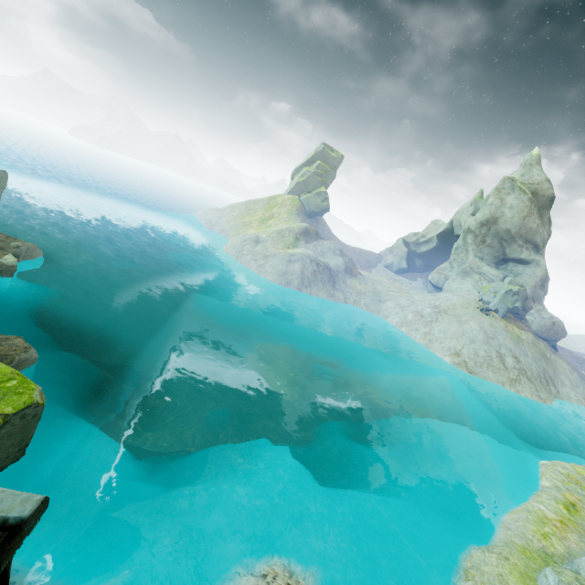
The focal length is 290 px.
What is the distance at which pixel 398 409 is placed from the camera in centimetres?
2920

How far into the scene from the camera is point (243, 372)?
2997 cm

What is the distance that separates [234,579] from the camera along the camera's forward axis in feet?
28.2

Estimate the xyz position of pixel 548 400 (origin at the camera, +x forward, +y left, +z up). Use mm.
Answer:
(34031, -29831, -12602)

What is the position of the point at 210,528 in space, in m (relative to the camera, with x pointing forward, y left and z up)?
(9.92, 2.78, -8.02)

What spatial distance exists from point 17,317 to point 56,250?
31.2 m

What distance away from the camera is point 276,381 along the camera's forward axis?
29938 millimetres

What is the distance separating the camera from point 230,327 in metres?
32.5

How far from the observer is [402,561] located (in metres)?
11.0

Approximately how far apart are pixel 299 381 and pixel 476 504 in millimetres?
16749

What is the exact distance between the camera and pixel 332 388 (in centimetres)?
2872

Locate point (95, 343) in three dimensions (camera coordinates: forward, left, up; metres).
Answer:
(27.66, 18.62, -4.80)

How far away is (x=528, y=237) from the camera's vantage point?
47875mm

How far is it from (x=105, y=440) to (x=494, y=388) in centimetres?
3720

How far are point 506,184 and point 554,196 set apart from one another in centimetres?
756

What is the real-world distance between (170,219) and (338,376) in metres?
52.9

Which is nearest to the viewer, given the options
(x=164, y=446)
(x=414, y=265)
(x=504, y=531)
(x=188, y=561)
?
(x=188, y=561)

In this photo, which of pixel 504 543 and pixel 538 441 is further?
pixel 538 441

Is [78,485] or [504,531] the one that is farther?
[504,531]

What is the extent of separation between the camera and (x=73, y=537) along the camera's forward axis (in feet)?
28.4

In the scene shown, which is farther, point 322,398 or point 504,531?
point 322,398

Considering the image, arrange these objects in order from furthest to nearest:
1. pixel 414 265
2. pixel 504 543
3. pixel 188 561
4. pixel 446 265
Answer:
pixel 414 265, pixel 446 265, pixel 504 543, pixel 188 561

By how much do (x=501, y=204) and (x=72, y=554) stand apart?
61754 mm
